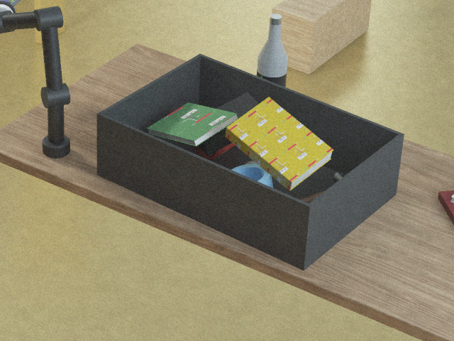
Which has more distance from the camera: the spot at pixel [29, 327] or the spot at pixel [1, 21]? the spot at pixel [29, 327]
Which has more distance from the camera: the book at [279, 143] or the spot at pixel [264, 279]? the spot at pixel [264, 279]
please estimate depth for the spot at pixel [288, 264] 3.25 metres
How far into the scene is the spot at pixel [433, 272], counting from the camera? 3.25 metres
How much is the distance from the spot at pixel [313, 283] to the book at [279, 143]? 0.35 metres
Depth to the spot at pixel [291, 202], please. 3.17 metres
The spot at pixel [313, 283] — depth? 3.19 metres
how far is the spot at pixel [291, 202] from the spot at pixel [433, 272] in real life 0.37 metres
